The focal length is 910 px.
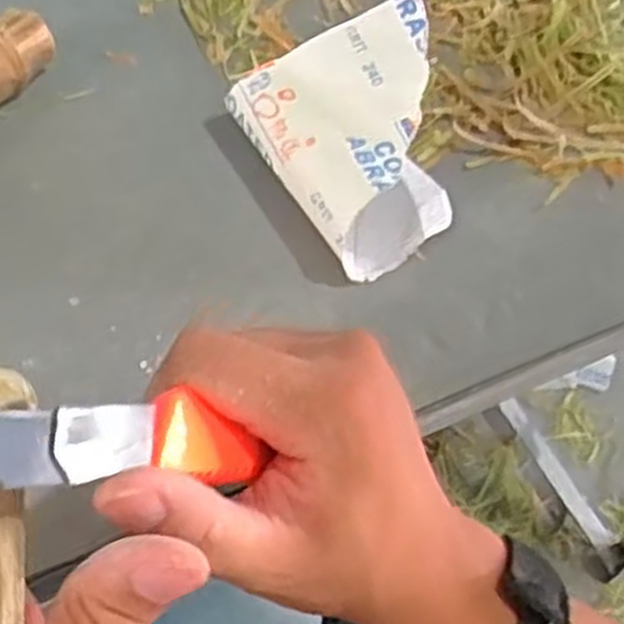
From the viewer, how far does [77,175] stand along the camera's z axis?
0.407 meters

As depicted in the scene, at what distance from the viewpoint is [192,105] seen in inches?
17.28

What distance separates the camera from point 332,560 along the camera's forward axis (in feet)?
0.894

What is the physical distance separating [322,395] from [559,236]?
7.62 inches

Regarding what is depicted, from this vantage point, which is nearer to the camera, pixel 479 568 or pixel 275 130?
pixel 479 568

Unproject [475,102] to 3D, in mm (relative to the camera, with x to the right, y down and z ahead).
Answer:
(80, -103, 453)

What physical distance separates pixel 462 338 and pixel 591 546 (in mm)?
935

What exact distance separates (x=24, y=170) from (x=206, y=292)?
10.8 centimetres

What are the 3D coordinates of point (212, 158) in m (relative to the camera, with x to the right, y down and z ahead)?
(-0.046, -0.071, 0.420)

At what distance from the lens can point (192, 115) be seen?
0.435 m

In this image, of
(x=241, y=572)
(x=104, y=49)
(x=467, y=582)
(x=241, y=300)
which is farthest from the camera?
(x=104, y=49)

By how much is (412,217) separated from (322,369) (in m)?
0.149

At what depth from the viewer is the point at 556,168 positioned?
432mm

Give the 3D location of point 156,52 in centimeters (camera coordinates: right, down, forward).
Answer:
(-7.9, -13.2, 45.8)

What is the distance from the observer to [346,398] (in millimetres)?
260

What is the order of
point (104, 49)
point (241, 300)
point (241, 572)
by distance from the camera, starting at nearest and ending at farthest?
point (241, 572)
point (241, 300)
point (104, 49)

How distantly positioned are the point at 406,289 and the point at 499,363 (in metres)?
0.050

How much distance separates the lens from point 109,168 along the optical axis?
0.411 m

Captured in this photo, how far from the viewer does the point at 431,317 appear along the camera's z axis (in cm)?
38.0

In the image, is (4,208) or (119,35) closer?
(4,208)

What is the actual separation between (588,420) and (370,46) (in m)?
1.062

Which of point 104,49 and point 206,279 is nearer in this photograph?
point 206,279

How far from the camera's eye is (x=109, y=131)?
423mm
